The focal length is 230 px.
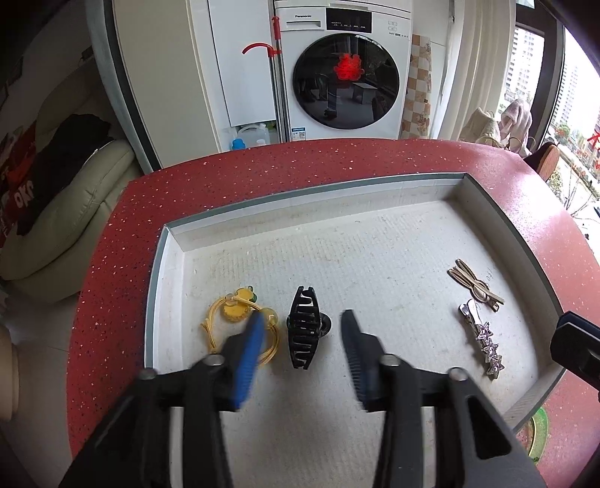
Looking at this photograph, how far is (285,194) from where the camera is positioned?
167mm

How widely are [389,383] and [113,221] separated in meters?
0.334

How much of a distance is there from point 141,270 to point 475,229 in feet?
1.064

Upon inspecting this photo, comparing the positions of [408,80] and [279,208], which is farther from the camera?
[408,80]

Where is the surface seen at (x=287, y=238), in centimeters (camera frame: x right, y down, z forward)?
(-1.2, -1.5, 18.4)

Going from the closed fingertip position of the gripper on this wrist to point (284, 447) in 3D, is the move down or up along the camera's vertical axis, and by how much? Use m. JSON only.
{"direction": "down", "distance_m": 0.073}

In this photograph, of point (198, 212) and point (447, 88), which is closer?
point (198, 212)

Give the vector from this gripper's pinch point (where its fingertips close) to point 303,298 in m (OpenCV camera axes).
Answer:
(0.001, -0.012, -0.002)

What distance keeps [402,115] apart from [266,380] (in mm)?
1325

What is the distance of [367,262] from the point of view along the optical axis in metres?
0.167

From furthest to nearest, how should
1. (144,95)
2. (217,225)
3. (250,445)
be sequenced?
(144,95)
(217,225)
(250,445)

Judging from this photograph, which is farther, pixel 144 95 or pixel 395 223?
pixel 144 95

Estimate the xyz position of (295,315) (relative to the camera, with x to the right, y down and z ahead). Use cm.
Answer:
(-0.4, 3.1, 11.9)

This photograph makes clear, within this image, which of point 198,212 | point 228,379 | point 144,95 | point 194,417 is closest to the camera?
point 194,417

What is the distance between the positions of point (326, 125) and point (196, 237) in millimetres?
1026

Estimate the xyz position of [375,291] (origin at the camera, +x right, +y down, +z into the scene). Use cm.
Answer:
(5.0, 2.4, 15.2)

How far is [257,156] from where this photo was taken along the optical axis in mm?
272

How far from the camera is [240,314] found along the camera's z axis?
0.143 metres

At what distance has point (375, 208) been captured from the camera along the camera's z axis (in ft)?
0.644

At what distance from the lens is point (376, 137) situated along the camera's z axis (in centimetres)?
104.0

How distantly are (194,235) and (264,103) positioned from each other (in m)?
0.990

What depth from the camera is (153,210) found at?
23.0 cm

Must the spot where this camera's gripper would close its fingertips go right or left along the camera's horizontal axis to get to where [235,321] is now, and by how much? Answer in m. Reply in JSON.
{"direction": "left", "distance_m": 0.044}

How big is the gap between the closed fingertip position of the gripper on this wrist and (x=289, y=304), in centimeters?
2.2

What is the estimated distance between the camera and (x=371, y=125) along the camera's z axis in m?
0.985

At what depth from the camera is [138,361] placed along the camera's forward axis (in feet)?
0.430

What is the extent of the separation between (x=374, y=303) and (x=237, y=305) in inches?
3.56
